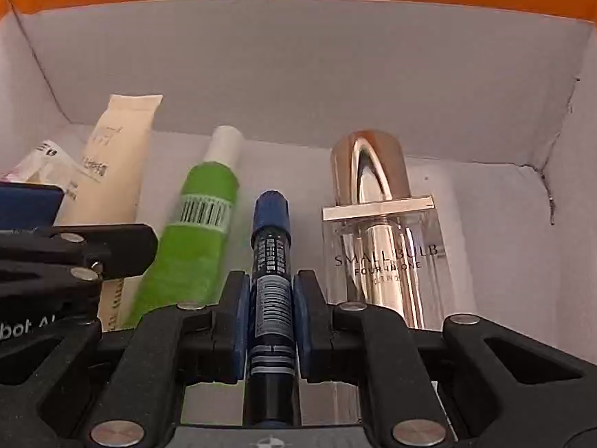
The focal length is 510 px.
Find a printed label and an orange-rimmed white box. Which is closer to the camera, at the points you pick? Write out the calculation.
Printed label: at (196, 209), depth ≈ 22.5 cm
Orange-rimmed white box: at (512, 91), depth ≈ 20.2 cm
Depths: 20.2 < 22.5
Answer: orange-rimmed white box
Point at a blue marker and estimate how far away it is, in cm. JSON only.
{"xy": [272, 355], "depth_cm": 10.2}
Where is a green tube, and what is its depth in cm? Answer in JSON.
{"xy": [184, 271], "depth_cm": 21.0}
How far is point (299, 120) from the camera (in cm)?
25.1
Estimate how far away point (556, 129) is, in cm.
20.9
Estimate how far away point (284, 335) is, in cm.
10.7
